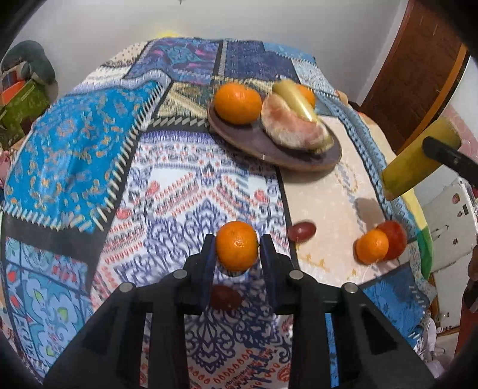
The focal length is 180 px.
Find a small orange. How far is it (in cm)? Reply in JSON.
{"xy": [236, 239], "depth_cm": 11.3}
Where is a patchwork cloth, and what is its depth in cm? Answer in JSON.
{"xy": [120, 181], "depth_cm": 16.0}
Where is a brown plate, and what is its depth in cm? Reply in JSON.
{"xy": [249, 138], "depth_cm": 21.8}
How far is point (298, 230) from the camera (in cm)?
15.4
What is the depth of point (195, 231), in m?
0.151
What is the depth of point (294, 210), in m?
0.180
